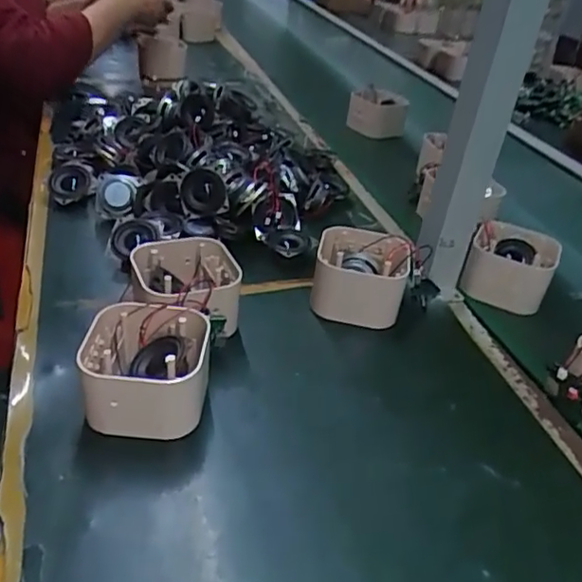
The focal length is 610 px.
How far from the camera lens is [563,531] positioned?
418 millimetres

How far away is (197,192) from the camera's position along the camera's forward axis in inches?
26.21

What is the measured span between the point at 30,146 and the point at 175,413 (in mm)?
741

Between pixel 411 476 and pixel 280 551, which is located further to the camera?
pixel 411 476

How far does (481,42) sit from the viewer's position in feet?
1.709

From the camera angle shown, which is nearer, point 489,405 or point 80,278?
point 489,405

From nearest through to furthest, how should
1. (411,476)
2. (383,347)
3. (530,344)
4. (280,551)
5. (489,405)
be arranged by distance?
(280,551) → (411,476) → (489,405) → (383,347) → (530,344)

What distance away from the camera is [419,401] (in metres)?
0.506

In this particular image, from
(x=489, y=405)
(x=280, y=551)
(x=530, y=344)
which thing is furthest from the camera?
(x=530, y=344)

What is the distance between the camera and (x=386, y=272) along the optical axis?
1.865ft

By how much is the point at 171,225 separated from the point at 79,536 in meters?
0.379

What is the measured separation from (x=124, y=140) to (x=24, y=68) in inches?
9.00

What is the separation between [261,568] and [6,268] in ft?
3.186

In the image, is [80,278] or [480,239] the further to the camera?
[480,239]

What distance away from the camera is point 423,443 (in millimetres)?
467

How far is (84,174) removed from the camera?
0.737m

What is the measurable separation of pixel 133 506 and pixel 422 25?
88.25 inches

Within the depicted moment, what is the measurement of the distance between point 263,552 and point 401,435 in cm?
14.4

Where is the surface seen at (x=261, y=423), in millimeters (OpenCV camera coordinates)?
(-23, 104, 477)

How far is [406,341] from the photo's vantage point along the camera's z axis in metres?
0.586

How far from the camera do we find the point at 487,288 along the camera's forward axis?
64.2 centimetres

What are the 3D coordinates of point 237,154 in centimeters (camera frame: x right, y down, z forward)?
(-6.9, -17.5, 78.2)

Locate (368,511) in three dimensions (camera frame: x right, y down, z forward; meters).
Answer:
(0.053, 0.150, 0.413)
